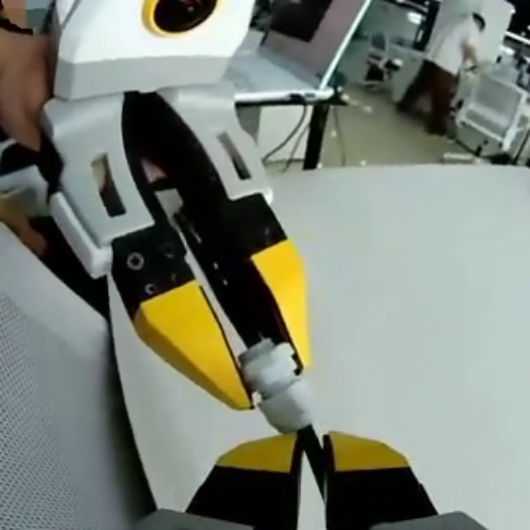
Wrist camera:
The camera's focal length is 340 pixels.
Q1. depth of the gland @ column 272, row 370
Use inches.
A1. 4.3 inches

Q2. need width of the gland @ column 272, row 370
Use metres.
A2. 0.017 metres

